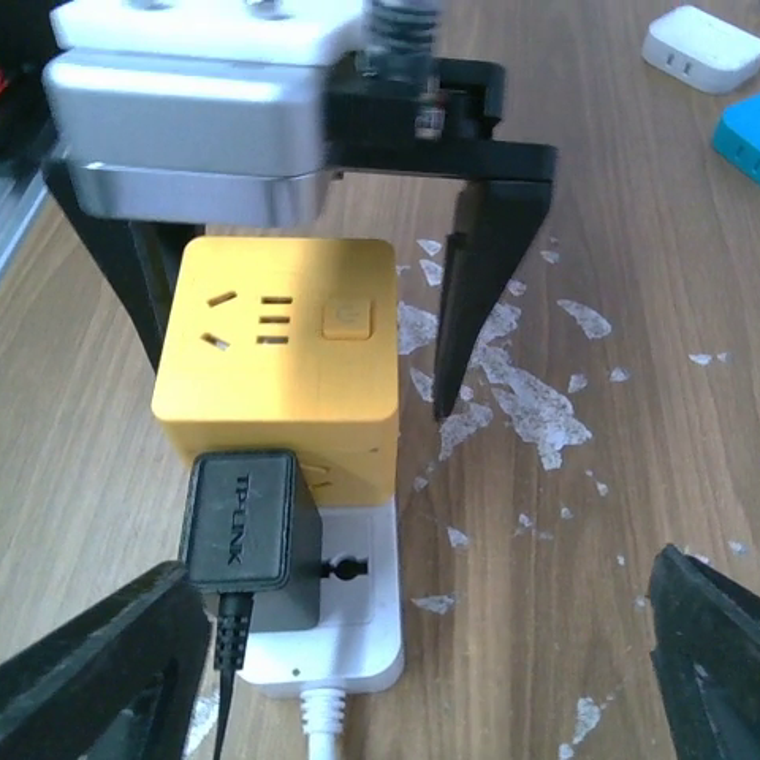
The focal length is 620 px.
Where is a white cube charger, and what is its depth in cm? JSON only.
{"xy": [699, 48], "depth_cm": 37.2}
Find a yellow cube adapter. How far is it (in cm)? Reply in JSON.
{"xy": [281, 349], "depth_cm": 15.5}
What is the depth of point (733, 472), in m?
0.24
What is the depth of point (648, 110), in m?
0.37
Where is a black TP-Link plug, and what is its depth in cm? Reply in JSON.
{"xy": [252, 521], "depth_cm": 14.4}
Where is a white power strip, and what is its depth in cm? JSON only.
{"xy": [353, 653], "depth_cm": 17.3}
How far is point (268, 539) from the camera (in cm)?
14.2
